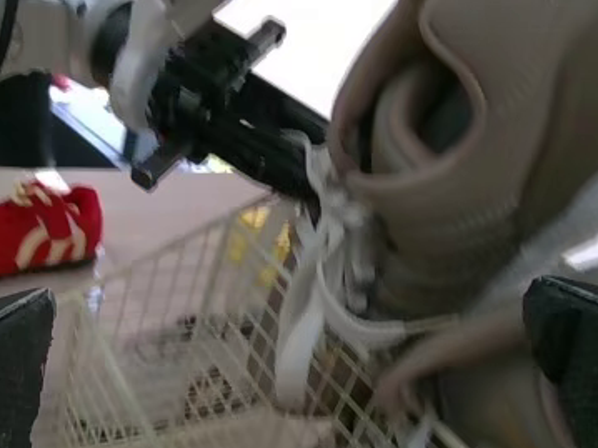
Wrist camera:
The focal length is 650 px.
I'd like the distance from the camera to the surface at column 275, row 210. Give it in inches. Roughly 10.8 inches.
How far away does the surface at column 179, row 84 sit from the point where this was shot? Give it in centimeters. The depth is 27.2 centimeters.
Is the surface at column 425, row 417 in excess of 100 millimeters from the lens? yes
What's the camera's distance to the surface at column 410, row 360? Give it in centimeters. That's 19.5 centimeters.
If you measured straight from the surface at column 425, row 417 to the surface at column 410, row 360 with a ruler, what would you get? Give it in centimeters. Close to 1.8 centimeters.
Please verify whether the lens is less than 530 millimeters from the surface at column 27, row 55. yes
